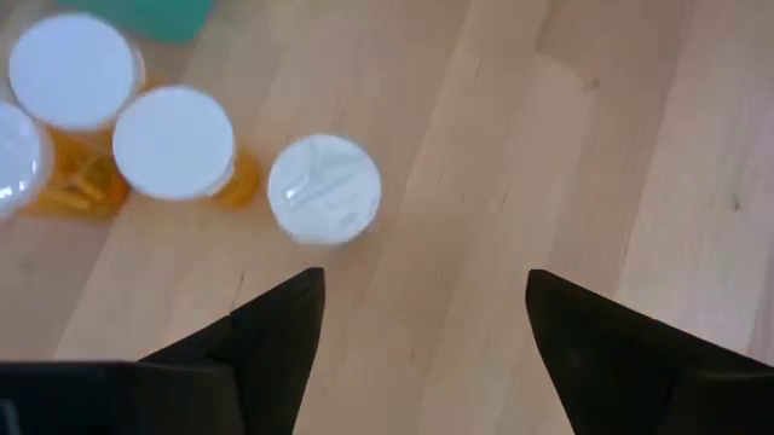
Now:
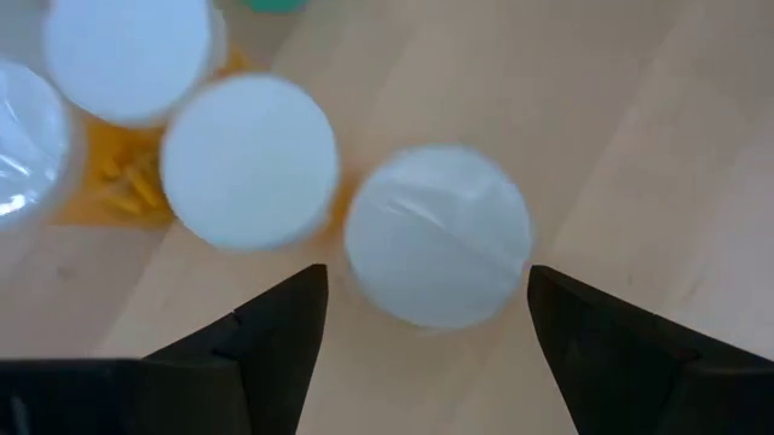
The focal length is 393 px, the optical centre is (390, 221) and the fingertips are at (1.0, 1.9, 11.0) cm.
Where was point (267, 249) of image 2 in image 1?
[193, 198]
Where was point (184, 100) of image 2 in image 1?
[122, 110]
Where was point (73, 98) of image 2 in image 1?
[36, 114]
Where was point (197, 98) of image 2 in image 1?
[131, 107]
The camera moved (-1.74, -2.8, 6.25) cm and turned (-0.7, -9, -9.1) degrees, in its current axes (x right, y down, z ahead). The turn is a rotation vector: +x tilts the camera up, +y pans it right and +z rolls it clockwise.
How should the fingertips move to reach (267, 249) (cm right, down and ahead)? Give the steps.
In image 1: (193, 198)
Lens distortion: small
With the camera's turn undone = (193, 198) rotated by (0.7, 9, 9.1) degrees = (271, 170)
Disparity in y = 170 - 249 = -79 px
Pixels from centre = 170 - 221 = -51 px
Depth = (focal length * move down - pixels from centre * move ahead) / disparity = (393 * (-2.8) - (-51) * 6.25) / (-79) = (-1100.4 - (-318.75)) / (-79) = -781.65 / (-79) = 9.9 cm
Right of the camera = (x - centre x) * depth / focal length = (267 - 390) * 9.9 / 393 = -3.1 cm
Down from the camera = (y - centre y) * depth / focal length = (249 - 221) * 9.9 / 393 = 0.7 cm
From the fingertips = (right, down, depth) - fingertips = (-3.1, 0.7, 9.9) - (1.0, 1.9, 11.0) = (-4.1, -1.2, -1.1) cm
Would the fingertips close on that exact spot? maybe
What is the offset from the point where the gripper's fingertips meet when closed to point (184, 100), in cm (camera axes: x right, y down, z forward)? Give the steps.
In image 1: (122, 110)
Lens distortion: small
With the camera's turn undone = (122, 110) rotated by (0.7, 9, 9.1) degrees = (222, 81)
Disparity in x = 222 - 184 = 38 px
Pixels from centre = 222 - 390 = -168 px
Depth = (focal length * move right - pixels from centre * move ahead) / disparity = (393 * (-1.74) - (-168) * 6.25) / 38 = (-683.82 - (-1050)) / 38 = 366.18 / 38 = 9.6 cm
Right of the camera = (x - centre x) * depth / focal length = (184 - 390) * 9.6 / 393 = -5.0 cm
Down from the camera = (y - centre y) * depth / focal length = (100 - 221) * 9.6 / 393 = -3.0 cm
From the fingertips = (right, down, depth) - fingertips = (-5.0, -3.0, 9.6) - (1.0, 1.9, 11.0) = (-6.0, -4.9, -1.4) cm
Would the fingertips close on that exact spot? no
